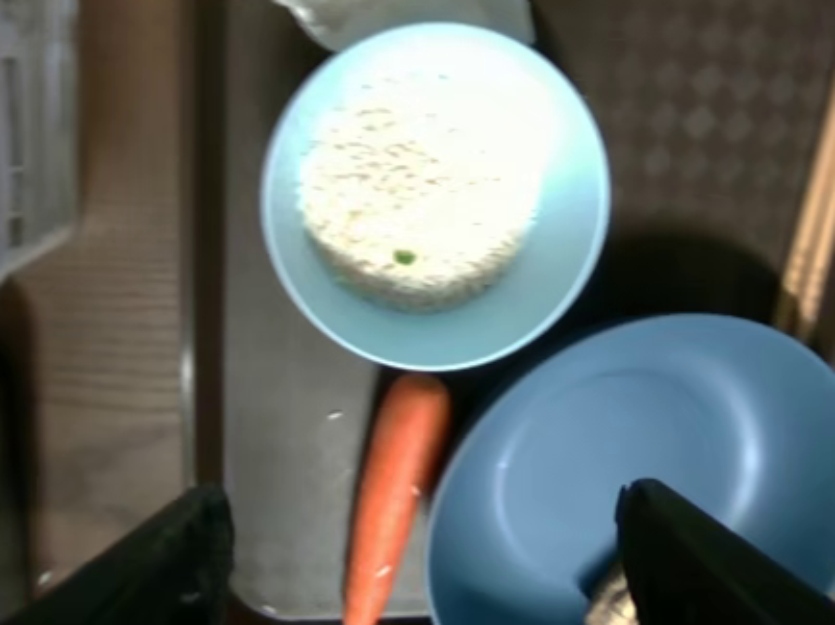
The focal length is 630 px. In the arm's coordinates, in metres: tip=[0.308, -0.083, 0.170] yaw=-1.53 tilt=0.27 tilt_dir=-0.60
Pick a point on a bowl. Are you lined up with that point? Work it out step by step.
Bowl: at (451, 339)
Spot straight below the gripper: (360, 283)
Gap right in the image ≈ 0.032 m
Gap up in the image ≈ -0.019 m
Image right, in the arm's axes = (cos(yaw), sin(yaw)) = (cos(-1.53), sin(-1.53)) = (0.041, -0.999)
Image up, in the arm's axes = (-sin(yaw), cos(yaw)) = (0.999, 0.041)
Move = gap right · image right + gap up · image up = 0.032 · (0.041, -0.999) + (-0.019) · (0.999, 0.041) = (-0.018, -0.033) m
Goal = tip + move = (0.308, -0.083) + (-0.018, -0.033) = (0.290, -0.116) m
Distance to move = √((-0.018)² + (-0.033)²) = 0.038 m
Lined up (within 0.02 m)? 0.038 ≥ 0.02, so no
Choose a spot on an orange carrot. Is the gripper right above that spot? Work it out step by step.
Orange carrot: at (412, 424)
Spot straight below the gripper: (360, 283)
Gap right in the image ≈ 0.019 m
Gap up in the image ≈ -0.056 m
Image right, in the arm's axes = (cos(yaw), sin(yaw)) = (cos(-1.53), sin(-1.53)) = (0.041, -0.999)
Image up, in the arm's axes = (-sin(yaw), cos(yaw)) = (0.999, 0.041)
Move = gap right · image right + gap up · image up = 0.019 · (0.041, -0.999) + (-0.056) · (0.999, 0.041) = (-0.055, -0.021) m
Goal = tip + move = (0.308, -0.083) + (-0.055, -0.021) = (0.253, -0.104) m
Distance to move = √((-0.055)² + (-0.021)²) = 0.059 m
Lined up (within 0.02 m)? 0.059 ≥ 0.02, so no
